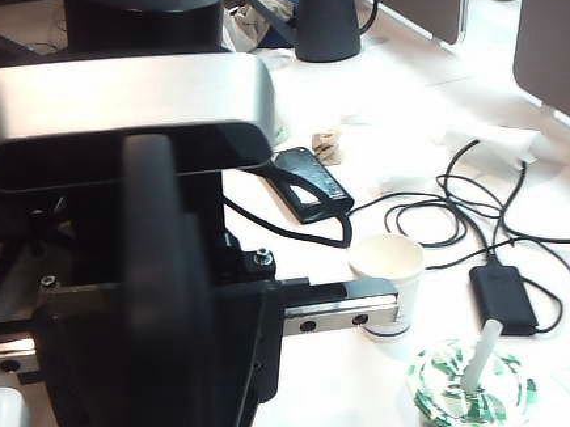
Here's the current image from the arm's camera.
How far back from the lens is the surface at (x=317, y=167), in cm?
Approximately 89.1 centimeters

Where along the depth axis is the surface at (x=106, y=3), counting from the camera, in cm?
Approximately 20.1 centimeters

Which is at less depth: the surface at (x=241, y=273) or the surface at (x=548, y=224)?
The surface at (x=241, y=273)

